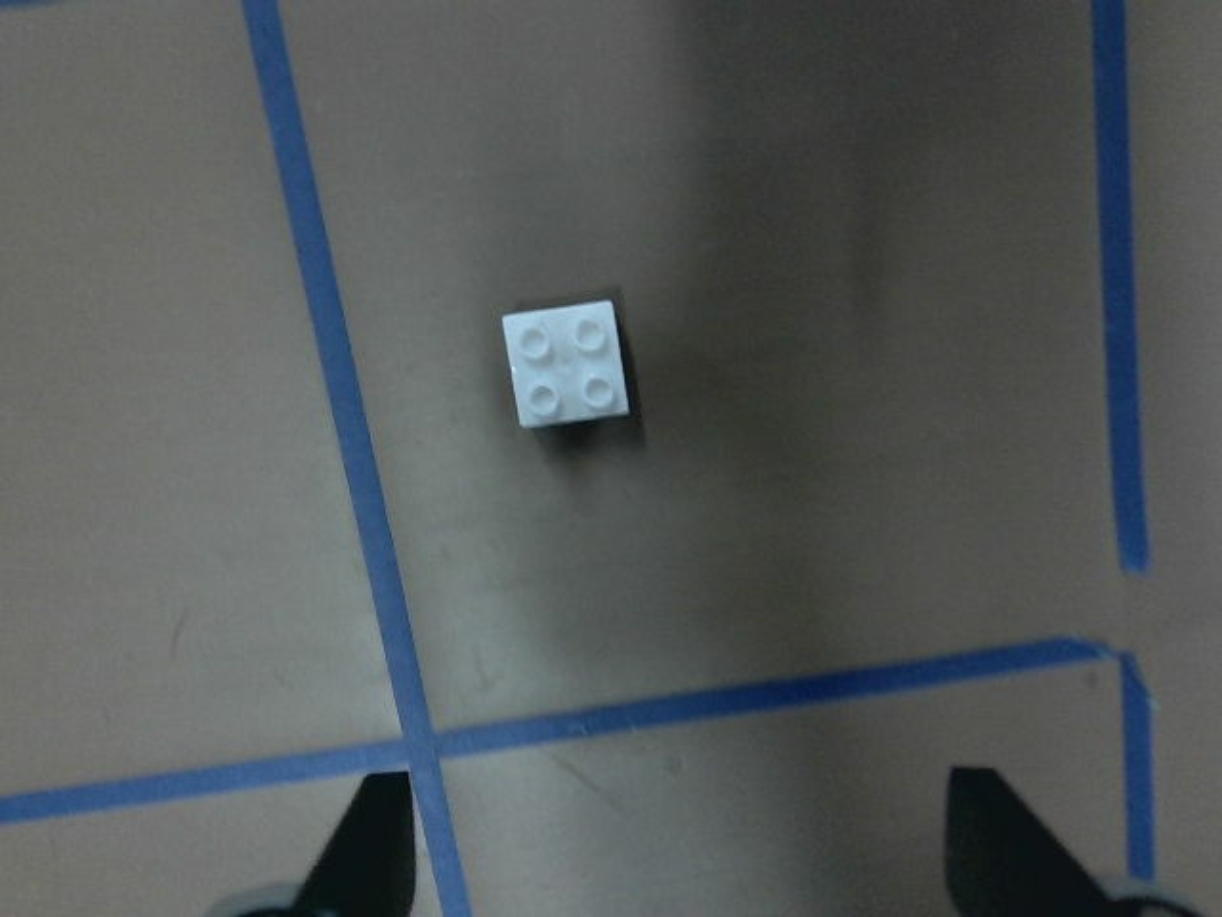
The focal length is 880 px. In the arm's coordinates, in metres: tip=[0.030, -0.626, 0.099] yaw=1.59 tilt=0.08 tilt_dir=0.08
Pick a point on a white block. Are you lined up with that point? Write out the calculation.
White block: pixel (566, 363)
Where the gripper would land: (653, 570)
Gap right in the picture ≈ -0.027 m
Gap up in the picture ≈ 0.067 m
Picture right, in the arm's axes = (cos(yaw), sin(yaw)) = (cos(1.59), sin(1.59)) = (-0.019, 1.000)
Picture up, in the arm's axes = (-sin(yaw), cos(yaw)) = (-1.000, -0.019)
Move = gap right × picture right + gap up × picture up = -0.027 × (-0.019, 1.000) + 0.067 × (-1.000, -0.019) = (-0.066, -0.028) m
Goal = tip + move = (0.030, -0.626) + (-0.066, -0.028) = (-0.036, -0.654) m
Distance to move = √((-0.066)² + (-0.028)²) = 0.072 m
Lined up (within 0.02 m)? 0.072 ≥ 0.02, so no
